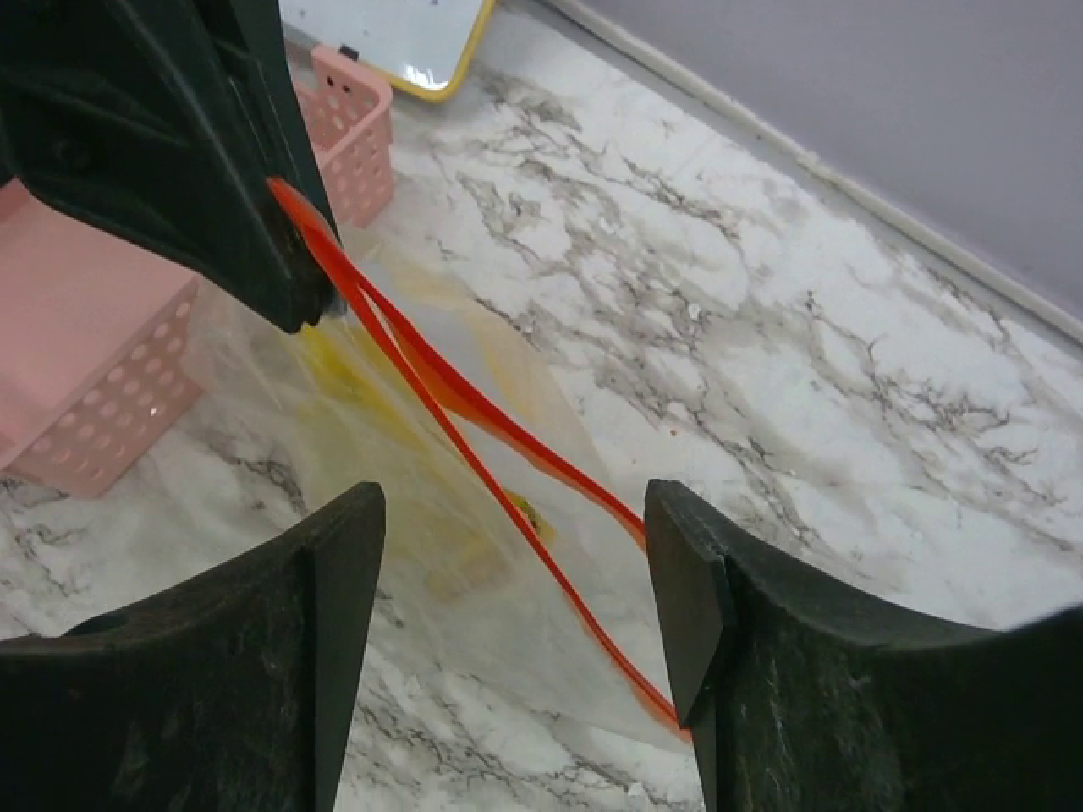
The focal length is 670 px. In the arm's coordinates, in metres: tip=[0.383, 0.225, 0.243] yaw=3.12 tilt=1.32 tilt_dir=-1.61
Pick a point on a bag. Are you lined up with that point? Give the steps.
Bag: pixel (516, 579)
Where the gripper would land if lowered straight down: (501, 626)
Error right in the picture ~ 0.008 m
Error up in the picture ~ 0.025 m
Picture right, in the arm's axes = (cos(yaw), sin(yaw)) = (cos(3.12), sin(3.12)) = (-1.000, 0.022)
Picture up, in the arm's axes = (-sin(yaw), cos(yaw)) = (-0.022, -1.000)
Move = error right * picture right + error up * picture up = 0.008 * (-1.000, 0.022) + 0.025 * (-0.022, -1.000) = (-0.009, -0.025) m
Target = tip + move = (0.383, 0.225) + (-0.009, -0.025) = (0.374, 0.200) m
Length of the move = sqrt((-0.009)**2 + (-0.025)**2) = 0.027 m
Lined up (within 0.02 m)? 0.027 >= 0.02, so no
